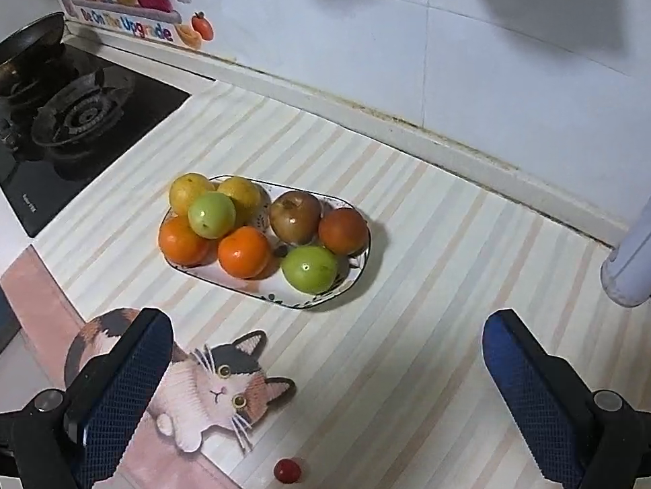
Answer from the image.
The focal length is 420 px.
**Question:** To centre the silver canister in the photo, should the camera be panned left or right?
**Answer:** right

**Question:** A person facing toward the camera: which side of the brown round fruit seen at [341, 231] is the silver canister on for them, right or left?
**Answer:** left

